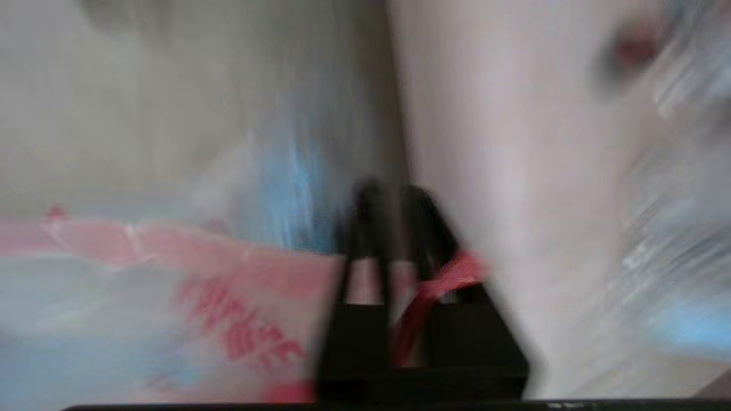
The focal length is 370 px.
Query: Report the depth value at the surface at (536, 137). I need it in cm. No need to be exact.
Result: 28
